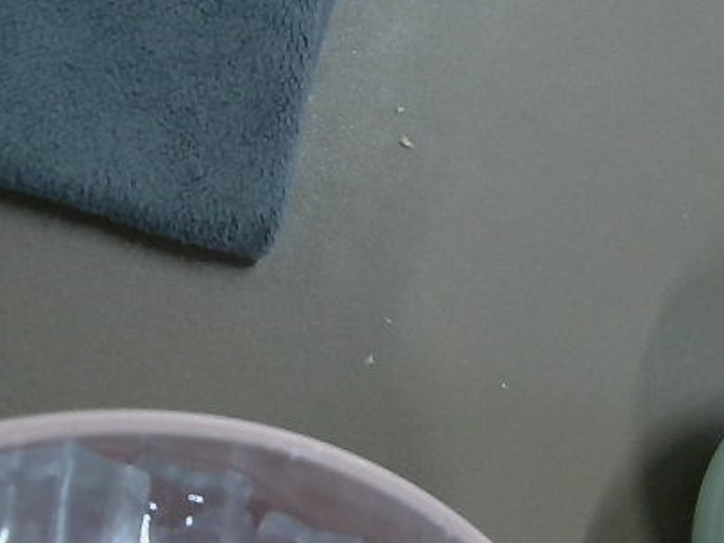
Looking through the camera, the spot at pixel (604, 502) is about 0.276m away.
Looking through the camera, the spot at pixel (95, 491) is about 0.152m away.
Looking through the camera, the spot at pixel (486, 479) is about 0.259m away.
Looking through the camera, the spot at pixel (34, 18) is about 0.209m away.
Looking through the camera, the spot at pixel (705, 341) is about 0.302m away.
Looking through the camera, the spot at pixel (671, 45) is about 0.313m away.
